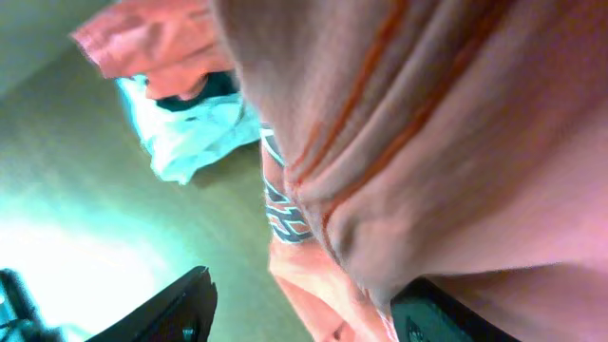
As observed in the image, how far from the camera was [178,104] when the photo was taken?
36.9 centimetres

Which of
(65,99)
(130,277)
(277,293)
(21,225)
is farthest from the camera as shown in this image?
(65,99)

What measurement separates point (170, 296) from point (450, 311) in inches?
2.45

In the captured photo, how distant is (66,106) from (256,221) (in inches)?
17.07

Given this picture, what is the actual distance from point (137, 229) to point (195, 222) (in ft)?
0.26

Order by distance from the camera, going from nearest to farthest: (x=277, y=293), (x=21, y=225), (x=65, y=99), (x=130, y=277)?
1. (x=277, y=293)
2. (x=130, y=277)
3. (x=21, y=225)
4. (x=65, y=99)

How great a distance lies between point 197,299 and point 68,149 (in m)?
0.53

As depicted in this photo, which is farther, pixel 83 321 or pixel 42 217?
pixel 42 217

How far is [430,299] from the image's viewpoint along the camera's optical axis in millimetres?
70

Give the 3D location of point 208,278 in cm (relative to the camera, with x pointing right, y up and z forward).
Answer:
(-2.8, -3.3, 9.4)

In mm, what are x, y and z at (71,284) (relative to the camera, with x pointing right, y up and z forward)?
(-283, -141, 377)

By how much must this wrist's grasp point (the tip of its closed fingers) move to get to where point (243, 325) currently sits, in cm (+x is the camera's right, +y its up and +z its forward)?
(-6.0, -12.8, 22.7)

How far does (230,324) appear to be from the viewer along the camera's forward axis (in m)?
0.32

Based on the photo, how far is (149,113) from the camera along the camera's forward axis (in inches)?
15.14

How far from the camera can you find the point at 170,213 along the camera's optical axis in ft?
1.31

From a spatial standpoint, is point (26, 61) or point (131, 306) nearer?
point (131, 306)

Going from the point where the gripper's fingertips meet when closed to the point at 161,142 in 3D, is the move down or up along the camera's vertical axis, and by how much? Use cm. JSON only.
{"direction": "up", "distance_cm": 6.8}

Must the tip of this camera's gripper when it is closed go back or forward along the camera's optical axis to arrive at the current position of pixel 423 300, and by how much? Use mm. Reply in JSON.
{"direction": "back", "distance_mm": 23}

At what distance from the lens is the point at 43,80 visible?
58.9 centimetres

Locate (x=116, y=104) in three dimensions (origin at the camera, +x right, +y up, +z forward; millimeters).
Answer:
(-314, 112, 519)

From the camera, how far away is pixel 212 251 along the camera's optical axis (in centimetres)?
36.6

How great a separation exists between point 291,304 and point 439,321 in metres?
0.28

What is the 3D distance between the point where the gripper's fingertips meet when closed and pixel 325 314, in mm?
239

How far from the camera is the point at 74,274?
38.2 centimetres

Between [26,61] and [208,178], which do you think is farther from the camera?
[26,61]

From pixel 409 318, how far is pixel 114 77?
348 millimetres

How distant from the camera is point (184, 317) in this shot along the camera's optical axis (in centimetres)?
7.5
